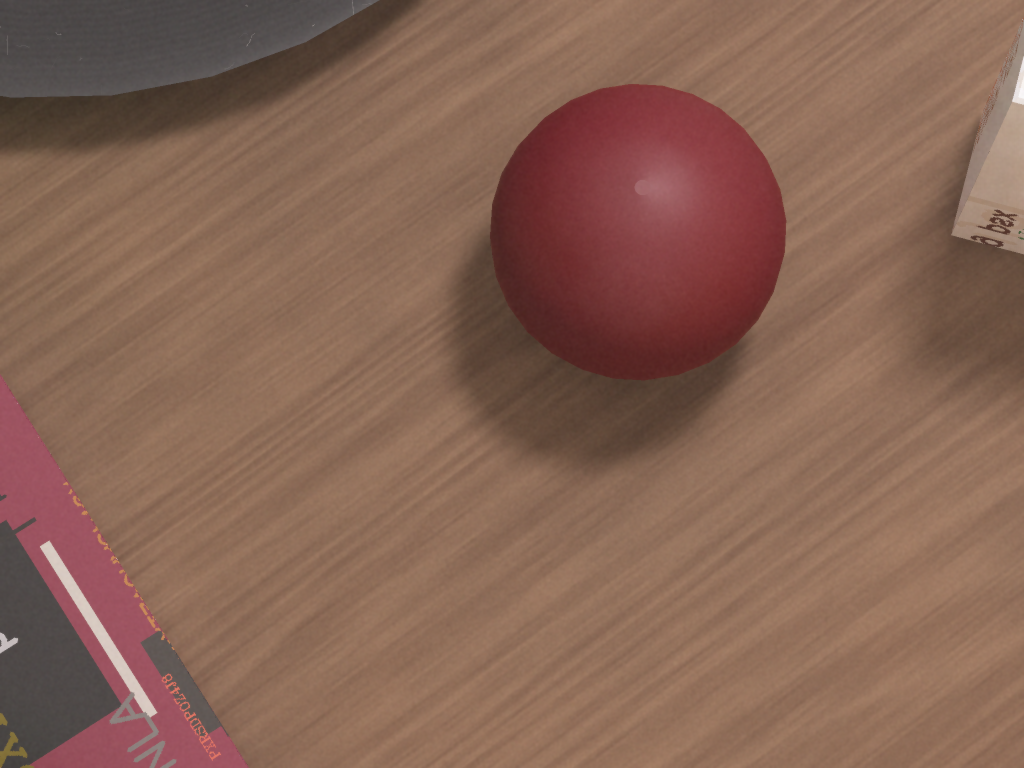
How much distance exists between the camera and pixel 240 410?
1.964ft

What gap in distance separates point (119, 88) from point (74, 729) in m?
0.127

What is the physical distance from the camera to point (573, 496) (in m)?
0.594

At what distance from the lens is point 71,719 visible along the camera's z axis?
1.863 ft

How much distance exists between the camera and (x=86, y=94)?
59.4 cm

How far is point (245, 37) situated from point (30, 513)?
10.4cm

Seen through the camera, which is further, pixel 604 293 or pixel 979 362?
pixel 979 362

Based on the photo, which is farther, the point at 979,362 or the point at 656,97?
the point at 979,362

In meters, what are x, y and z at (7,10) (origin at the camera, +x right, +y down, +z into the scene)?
(-0.101, -0.075, 0.605)

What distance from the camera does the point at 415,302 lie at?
604 millimetres

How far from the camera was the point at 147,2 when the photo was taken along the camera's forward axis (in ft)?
1.985

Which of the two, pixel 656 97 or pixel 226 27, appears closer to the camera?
pixel 656 97

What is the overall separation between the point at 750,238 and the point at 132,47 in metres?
0.133

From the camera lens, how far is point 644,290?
1.809ft

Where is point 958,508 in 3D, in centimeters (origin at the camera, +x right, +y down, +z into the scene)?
(8.8, 2.5, 59.2)

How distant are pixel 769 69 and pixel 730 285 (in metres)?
0.075

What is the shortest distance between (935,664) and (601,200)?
116 mm

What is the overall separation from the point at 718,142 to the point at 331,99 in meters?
0.095

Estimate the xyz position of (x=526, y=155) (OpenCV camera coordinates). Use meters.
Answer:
(0.003, -0.043, 0.564)

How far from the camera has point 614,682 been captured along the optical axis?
585 millimetres

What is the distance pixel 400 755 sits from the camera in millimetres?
582
